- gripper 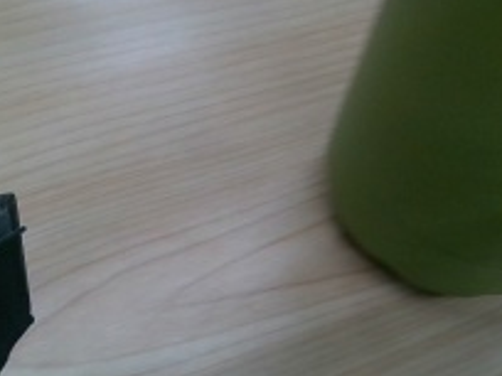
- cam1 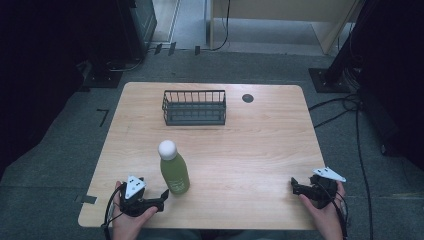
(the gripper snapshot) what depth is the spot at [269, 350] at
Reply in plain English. From where the picture was taken, the spot at [269, 350] is about 139 mm away.
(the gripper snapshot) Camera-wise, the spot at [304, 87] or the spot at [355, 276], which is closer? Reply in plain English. Between the spot at [304, 87] and the spot at [355, 276], the one that comes first in depth is the spot at [355, 276].
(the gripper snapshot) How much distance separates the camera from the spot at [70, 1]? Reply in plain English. The spot at [70, 1] sits 196 mm from the camera.
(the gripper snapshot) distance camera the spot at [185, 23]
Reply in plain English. The camera sees the spot at [185, 23] at a depth of 198 mm.
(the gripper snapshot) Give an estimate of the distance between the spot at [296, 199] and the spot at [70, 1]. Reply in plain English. The 3D distance between the spot at [296, 199] and the spot at [70, 1] comes to 113 mm.
